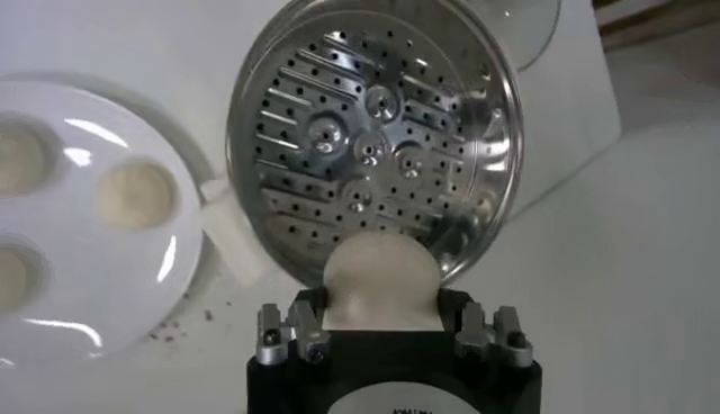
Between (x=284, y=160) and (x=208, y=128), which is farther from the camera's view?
(x=208, y=128)

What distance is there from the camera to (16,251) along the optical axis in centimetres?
41.3

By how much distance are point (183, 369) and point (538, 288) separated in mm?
641

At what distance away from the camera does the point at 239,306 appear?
0.52 meters

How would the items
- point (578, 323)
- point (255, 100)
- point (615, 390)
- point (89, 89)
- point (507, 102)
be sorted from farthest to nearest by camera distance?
point (615, 390) > point (578, 323) > point (89, 89) > point (507, 102) > point (255, 100)

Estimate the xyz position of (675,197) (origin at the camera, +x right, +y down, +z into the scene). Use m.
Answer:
(0.560, -0.020, 0.656)

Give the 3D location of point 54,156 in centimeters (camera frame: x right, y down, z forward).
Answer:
(-35.0, -5.8, 41.3)

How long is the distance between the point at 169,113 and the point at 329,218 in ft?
0.82

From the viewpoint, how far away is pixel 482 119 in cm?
43.2

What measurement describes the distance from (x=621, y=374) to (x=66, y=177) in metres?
1.12

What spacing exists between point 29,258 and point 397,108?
453mm

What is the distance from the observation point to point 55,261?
0.43 meters

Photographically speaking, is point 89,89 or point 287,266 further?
point 89,89

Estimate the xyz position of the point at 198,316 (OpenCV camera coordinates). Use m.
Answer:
(-0.224, 0.146, 0.496)

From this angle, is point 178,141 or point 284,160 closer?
point 284,160

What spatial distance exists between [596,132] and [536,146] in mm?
171

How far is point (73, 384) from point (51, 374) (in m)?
0.03

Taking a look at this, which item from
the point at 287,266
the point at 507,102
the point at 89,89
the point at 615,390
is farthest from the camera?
the point at 615,390

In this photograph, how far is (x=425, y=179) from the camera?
0.44m

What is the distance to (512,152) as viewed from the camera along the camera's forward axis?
39.9 centimetres

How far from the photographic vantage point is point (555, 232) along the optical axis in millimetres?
730

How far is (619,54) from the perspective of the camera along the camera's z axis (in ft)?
3.73

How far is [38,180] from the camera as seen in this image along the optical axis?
41.0 cm
